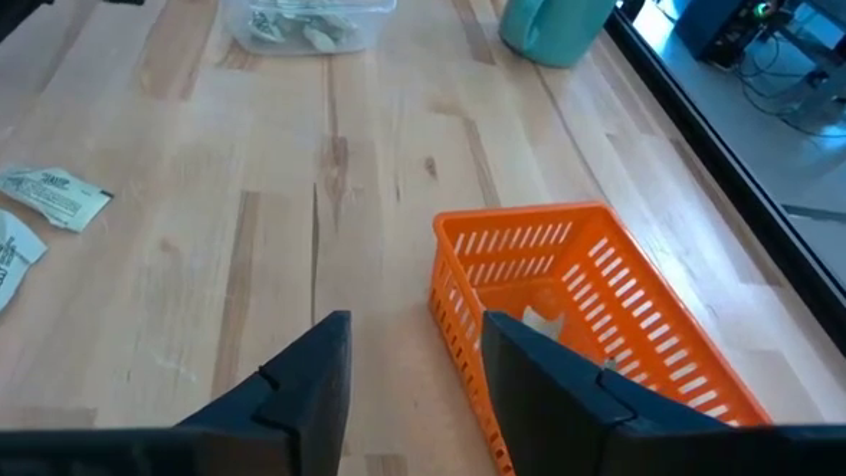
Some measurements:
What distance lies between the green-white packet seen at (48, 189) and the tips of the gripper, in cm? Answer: The gap from the gripper tips to the green-white packet seen at (48, 189) is around 23.6 cm.
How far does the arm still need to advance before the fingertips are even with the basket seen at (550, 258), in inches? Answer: Only counting the approach direction, the basket seen at (550, 258) is forward of the fingertip plane by 6.5 in.
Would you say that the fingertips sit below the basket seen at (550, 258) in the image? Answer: Yes.
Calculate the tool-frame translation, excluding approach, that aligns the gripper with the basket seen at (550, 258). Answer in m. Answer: In the gripper frame, pointing the fingers straight at the basket seen at (550, 258) calls for a shift of 0.089 m right and 0.043 m down.
